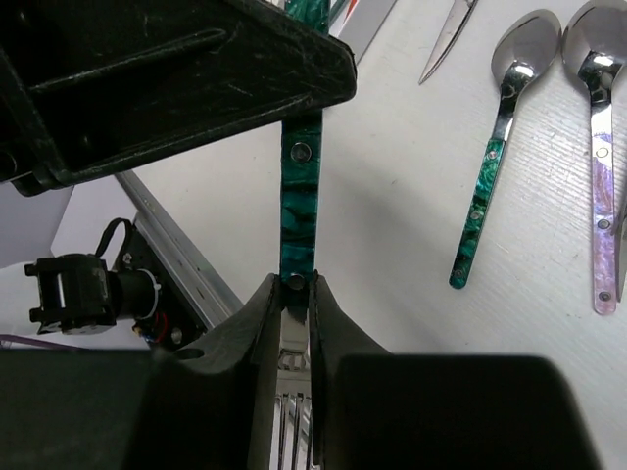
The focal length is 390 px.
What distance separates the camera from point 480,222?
0.936ft

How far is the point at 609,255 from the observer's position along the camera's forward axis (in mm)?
241

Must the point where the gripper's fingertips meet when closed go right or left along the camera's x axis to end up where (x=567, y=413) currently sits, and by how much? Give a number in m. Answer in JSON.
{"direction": "right", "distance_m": 0.027}

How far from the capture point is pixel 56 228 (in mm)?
695

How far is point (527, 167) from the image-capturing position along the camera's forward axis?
0.904 feet

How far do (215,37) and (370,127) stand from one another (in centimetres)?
26.9

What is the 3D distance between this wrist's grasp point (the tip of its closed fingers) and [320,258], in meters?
0.23

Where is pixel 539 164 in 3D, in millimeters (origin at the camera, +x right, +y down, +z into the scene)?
(161, -54, 272)

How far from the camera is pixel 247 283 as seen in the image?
428mm

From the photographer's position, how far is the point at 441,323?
1.004 ft

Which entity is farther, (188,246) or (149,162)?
(188,246)

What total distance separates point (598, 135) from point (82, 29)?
0.29m

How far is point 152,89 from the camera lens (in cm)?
10.1

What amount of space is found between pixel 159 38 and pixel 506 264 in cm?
26.8

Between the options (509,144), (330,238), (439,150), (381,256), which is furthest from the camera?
(330,238)

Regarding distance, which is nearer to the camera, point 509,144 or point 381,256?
point 509,144

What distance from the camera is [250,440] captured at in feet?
0.23

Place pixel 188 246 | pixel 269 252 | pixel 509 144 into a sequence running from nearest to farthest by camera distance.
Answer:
pixel 509 144 → pixel 269 252 → pixel 188 246

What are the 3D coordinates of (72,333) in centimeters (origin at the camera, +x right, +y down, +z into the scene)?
(-26.1, 10.0, 41.1)

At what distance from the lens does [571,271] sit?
0.846ft

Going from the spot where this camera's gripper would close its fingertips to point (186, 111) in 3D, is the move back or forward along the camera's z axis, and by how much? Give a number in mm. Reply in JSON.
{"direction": "back", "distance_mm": 46}

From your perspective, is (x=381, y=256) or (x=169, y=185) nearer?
(x=381, y=256)

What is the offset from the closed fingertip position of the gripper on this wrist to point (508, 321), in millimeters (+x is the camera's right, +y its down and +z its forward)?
(149, 42, 129)

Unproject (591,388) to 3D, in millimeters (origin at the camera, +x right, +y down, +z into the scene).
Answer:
(182, 97, 249)

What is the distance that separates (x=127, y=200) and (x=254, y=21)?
538 millimetres

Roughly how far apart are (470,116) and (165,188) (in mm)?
397

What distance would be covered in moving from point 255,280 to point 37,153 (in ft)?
1.09
